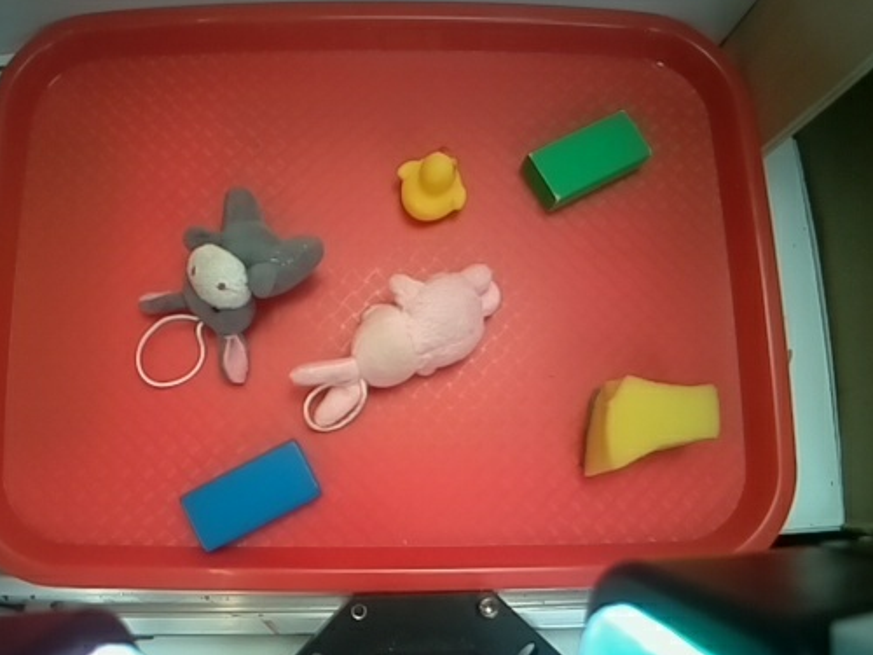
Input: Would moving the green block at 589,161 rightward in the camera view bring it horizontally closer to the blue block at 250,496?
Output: no
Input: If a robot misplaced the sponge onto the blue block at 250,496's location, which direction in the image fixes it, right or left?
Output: right
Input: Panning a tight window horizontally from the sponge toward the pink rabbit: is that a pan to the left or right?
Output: left
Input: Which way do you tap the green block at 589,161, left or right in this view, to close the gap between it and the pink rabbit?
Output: left
